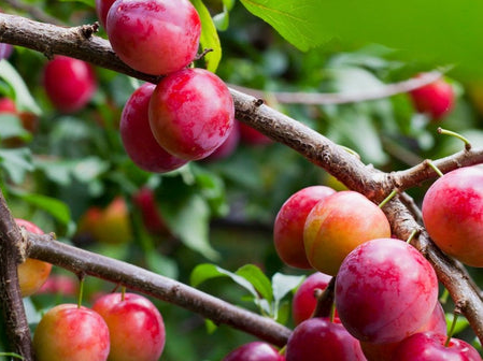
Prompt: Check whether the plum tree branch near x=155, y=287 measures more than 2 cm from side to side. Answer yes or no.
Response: No

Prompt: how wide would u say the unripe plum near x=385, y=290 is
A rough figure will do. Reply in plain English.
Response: Approximately 4 cm.

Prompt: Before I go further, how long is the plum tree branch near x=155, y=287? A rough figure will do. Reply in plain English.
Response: Estimated 12 cm.

